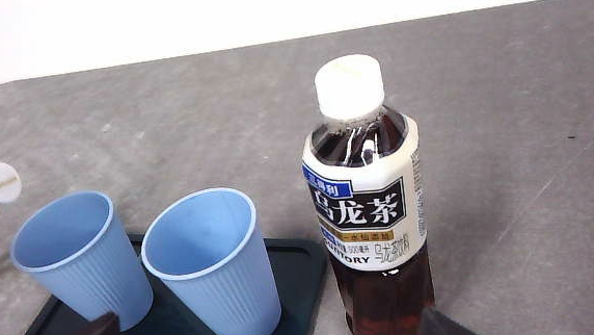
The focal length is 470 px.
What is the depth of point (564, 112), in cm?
45.4
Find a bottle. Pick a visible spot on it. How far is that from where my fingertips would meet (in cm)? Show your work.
Where the fingertips would meet: at (273, 325), depth ≈ 12.3 cm
Bottle: at (361, 166), depth ≈ 22.1 cm
Ahead = object depth − fingertip depth = 22.1 − 12.3 = 9.8 cm
Right of the fingertips ≈ 4.2 cm
Down from the fingertips ≈ -5.1 cm
Total distance = √(ahead² + right² + down²) = √(9.8² + 4.2² + (-5.1)²) = 11.8 cm
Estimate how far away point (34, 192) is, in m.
0.620
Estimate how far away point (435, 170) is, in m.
0.448
